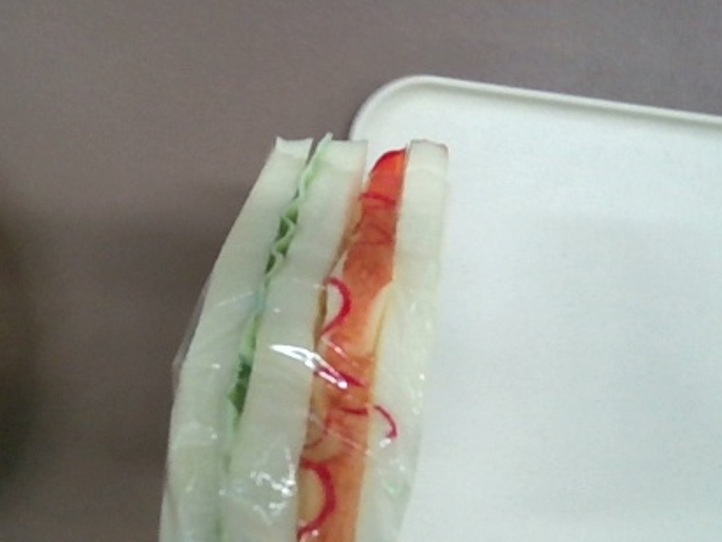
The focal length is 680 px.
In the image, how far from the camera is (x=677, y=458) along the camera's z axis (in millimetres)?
360

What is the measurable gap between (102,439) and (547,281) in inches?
10.28

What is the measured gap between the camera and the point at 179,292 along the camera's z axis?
14.33 inches

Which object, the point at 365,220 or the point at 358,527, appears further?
the point at 365,220

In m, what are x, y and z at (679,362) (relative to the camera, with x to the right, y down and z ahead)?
(0.166, 0.048, 0.351)

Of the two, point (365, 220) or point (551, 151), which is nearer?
point (365, 220)

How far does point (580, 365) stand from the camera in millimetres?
355

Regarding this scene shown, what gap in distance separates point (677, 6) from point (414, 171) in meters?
0.25

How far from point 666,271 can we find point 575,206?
0.190 ft

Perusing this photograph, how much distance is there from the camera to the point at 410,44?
335 millimetres

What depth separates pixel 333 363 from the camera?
107 millimetres

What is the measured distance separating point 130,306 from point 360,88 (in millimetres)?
167

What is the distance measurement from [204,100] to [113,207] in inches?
2.91

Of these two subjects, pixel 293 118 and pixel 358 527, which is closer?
pixel 358 527

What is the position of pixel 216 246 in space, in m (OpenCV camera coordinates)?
(-0.076, -0.013, 0.359)

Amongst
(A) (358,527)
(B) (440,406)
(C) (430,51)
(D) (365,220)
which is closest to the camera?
(A) (358,527)

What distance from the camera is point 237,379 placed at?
0.357 ft

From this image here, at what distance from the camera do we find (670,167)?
0.34m

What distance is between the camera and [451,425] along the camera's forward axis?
0.36 meters

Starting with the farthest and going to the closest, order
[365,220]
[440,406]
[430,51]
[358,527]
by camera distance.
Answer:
[440,406] > [430,51] > [365,220] > [358,527]

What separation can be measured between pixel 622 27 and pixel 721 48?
0.156ft

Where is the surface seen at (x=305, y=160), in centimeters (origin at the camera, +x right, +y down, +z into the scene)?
(-1.1, -2.3, 14.2)

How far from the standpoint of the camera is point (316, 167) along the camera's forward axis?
13.7cm
